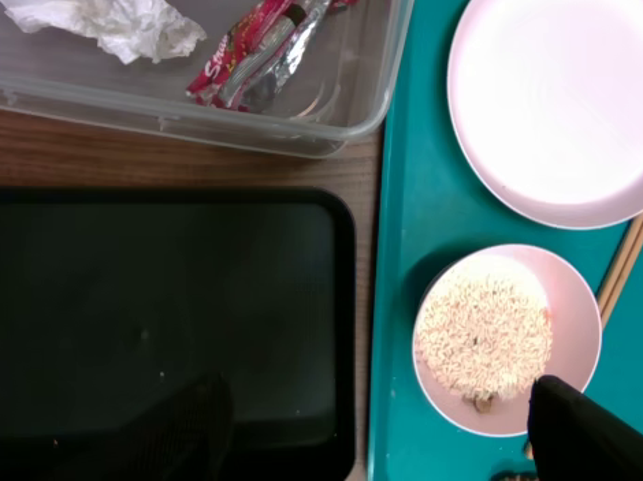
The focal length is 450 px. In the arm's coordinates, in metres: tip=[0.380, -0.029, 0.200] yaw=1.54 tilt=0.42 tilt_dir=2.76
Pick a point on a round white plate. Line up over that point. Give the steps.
Round white plate: pixel (580, 79)
Going straight down, the gripper lands at: (336, 269)
Gap right in the picture: about 0.170 m
Gap up in the picture: about 0.131 m
Picture right, in the arm's axes = (cos(yaw), sin(yaw)) = (cos(1.54), sin(1.54)) = (0.031, 1.000)
Picture up, in the arm's axes = (-sin(yaw), cos(yaw)) = (-1.000, 0.031)
Move = gap right * picture right + gap up * picture up = 0.170 * (0.031, 1.000) + 0.131 * (-1.000, 0.031) = (-0.126, 0.174) m
Target = tip + move = (0.380, -0.029) + (-0.126, 0.174) = (0.254, 0.145) m
Distance to move = sqrt((-0.126)^2 + 0.174^2) = 0.215 m
Already lined up (within 0.02 m)? 0.215 >= 0.02, so no
